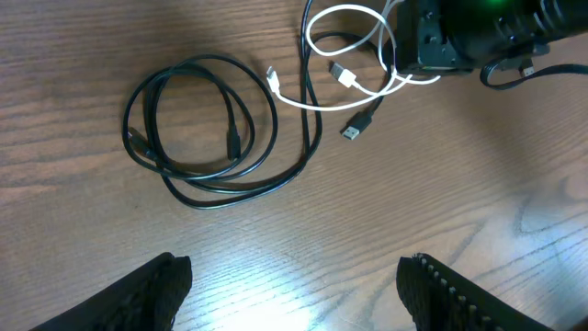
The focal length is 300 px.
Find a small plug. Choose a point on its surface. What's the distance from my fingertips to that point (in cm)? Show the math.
Where the fingertips would meet: at (293, 271), depth ≈ 9.5 cm
Small plug: at (360, 120), depth ≈ 30.9 cm
Ahead = object depth − fingertip depth = 30.9 − 9.5 = 21.4 cm
Right of the fingertips ≈ 6.7 cm
Down from the fingertips ≈ -8.0 cm
Straight-line distance = √(ahead² + right² + down²) = √(21.4² + 6.7² + (-8.0)²) = 23.8 cm
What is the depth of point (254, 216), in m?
0.276
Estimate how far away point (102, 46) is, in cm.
24.9
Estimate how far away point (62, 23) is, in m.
0.241
